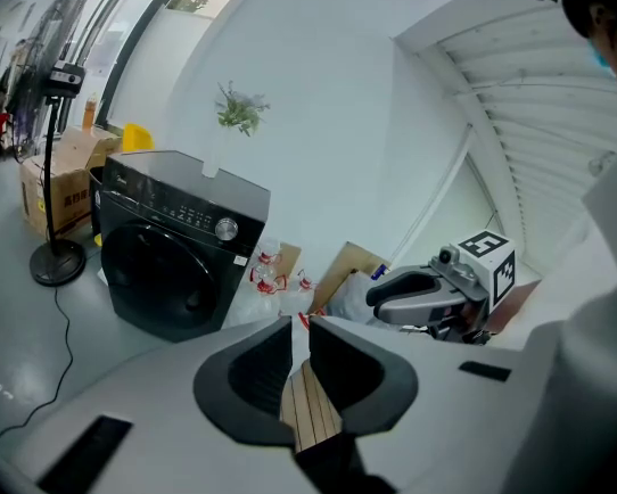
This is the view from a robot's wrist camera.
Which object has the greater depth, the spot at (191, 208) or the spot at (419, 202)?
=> The spot at (419, 202), it's more distant.
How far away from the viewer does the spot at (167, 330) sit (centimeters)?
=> The camera is 63.8 centimeters from the spot at (167, 330).
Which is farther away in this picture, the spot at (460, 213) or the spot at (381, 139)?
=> The spot at (460, 213) is the farther one.
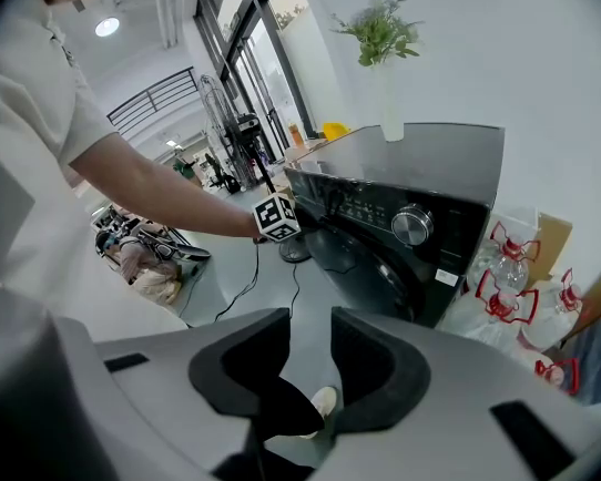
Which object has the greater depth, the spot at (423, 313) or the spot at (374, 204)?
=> The spot at (423, 313), it's more distant.
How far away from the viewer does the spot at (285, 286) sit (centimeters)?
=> The camera is 127.8 centimeters from the spot at (285, 286).
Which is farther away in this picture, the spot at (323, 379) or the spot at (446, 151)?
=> The spot at (323, 379) is the farther one.
